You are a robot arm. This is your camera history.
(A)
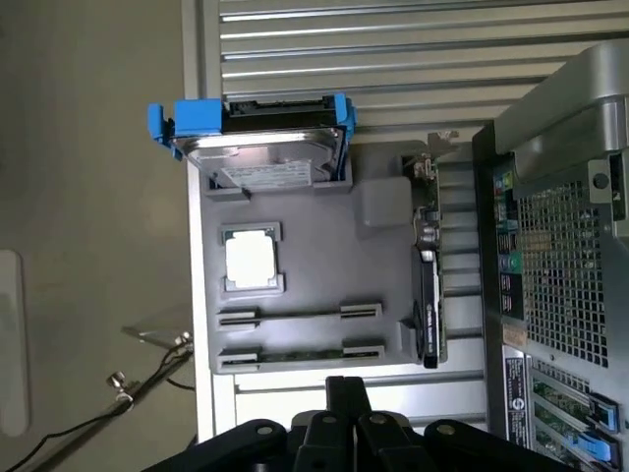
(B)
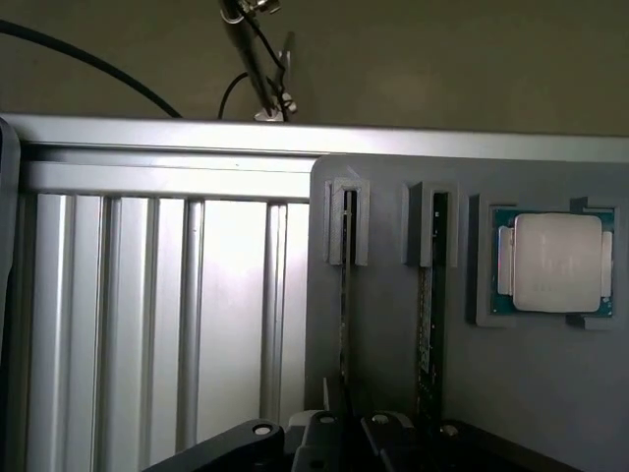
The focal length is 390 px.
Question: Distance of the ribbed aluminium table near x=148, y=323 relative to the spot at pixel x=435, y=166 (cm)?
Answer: 15.6

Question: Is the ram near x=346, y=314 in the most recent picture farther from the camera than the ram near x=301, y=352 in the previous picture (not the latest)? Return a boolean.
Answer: False

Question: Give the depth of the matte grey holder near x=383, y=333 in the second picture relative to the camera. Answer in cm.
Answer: 17.5

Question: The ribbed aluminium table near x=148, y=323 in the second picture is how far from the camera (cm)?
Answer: 18.7

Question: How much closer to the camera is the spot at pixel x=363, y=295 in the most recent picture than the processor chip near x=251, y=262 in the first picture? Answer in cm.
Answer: 17.1

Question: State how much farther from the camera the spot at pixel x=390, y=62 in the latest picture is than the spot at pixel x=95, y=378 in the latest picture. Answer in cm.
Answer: 86.9

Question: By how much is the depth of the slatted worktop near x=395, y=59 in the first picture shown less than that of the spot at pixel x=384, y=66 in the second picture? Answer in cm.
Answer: 67.5

